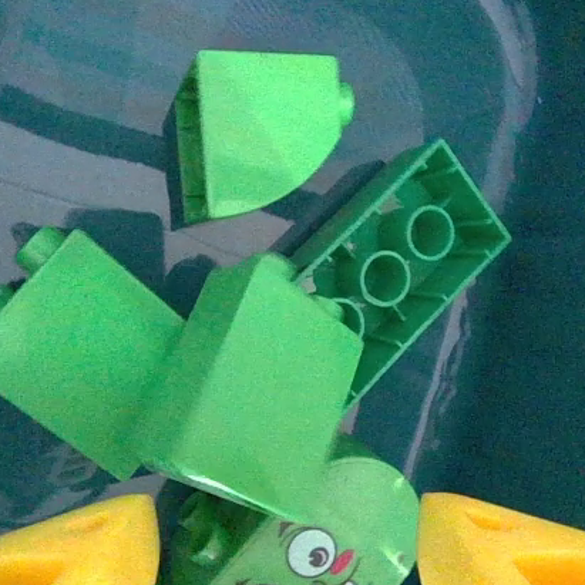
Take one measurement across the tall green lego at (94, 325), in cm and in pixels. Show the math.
Actual size ≈ 3.1 cm
Opposite edges: (30, 416), (131, 275)
Size in the image = sqrt((131 - 30)^2 + (416 - 275)^2) = 173 px
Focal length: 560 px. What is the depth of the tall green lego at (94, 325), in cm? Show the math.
Depth = focal length * actual size / size in the image = 560 * 3.1 / 173 = 10.0 cm
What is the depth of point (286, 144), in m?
0.11
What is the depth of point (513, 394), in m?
0.14
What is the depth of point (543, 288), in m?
0.14
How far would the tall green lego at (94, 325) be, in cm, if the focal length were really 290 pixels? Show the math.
Depth = focal length * actual size / size in the image = 290 * 3.1 / 173 = 5.2 cm
